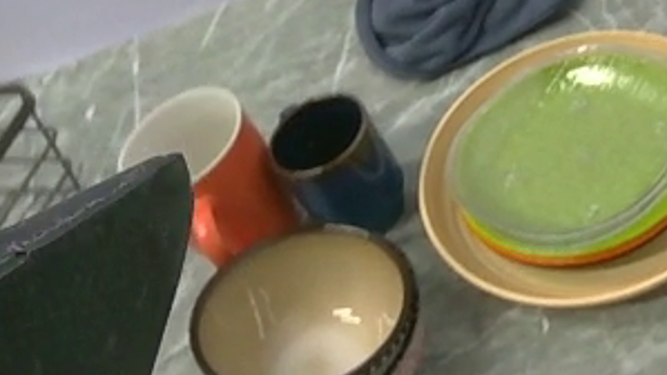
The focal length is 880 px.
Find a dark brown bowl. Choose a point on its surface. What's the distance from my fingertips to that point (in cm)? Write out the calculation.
Where the fingertips would meet: pixel (433, 180), depth ≈ 14.9 cm
Dark brown bowl: pixel (304, 324), depth ≈ 48.2 cm
Ahead = object depth - fingertip depth = 48.2 - 14.9 = 33.3 cm
Right of the fingertips ≈ -8.3 cm
Down from the fingertips ≈ 12.1 cm
Total distance = √(ahead² + right² + down²) = √(33.3² + (-8.3)² + 12.1²) = 36.4 cm
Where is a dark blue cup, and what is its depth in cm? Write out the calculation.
Location: (340, 170)
Opposite edges: (291, 198), (385, 142)
Apparent size = √((385 - 291)² + (198 - 142)²) = 109 px
Real size ≈ 6.4 cm
Distance = focal length × real size / apparent size = 880 × 6.4 / 109 = 51.7 cm
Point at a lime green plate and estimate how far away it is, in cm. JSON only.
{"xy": [583, 139], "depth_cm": 50.8}
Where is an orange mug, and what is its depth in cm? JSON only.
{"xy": [215, 188], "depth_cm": 49.9}
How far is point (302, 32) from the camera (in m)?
0.735
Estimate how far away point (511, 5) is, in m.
0.644
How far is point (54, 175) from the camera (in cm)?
71.0
